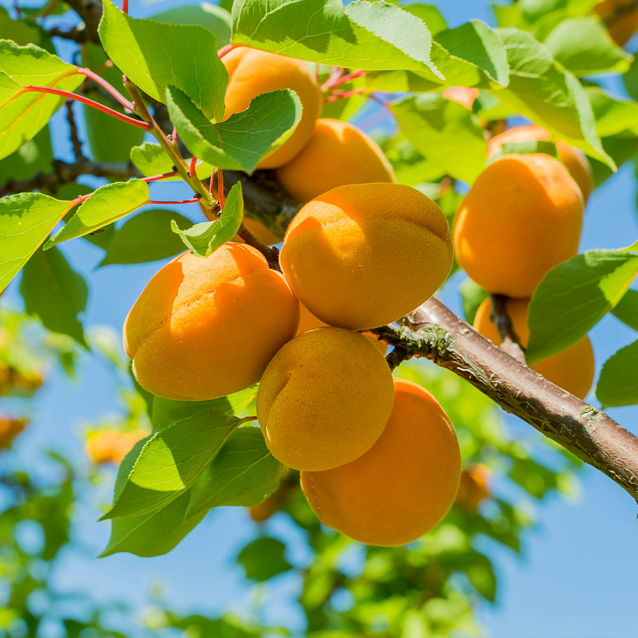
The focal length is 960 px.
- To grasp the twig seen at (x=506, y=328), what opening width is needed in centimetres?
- about 0.6 centimetres
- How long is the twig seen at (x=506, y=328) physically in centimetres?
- about 2.8 centimetres
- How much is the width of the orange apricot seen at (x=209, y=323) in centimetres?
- about 4.8 centimetres
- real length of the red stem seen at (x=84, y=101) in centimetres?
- about 4.0 centimetres
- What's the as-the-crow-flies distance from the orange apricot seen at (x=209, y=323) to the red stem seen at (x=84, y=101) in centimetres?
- about 8.8 centimetres
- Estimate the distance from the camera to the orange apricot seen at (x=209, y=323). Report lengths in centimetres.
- about 25.3 centimetres
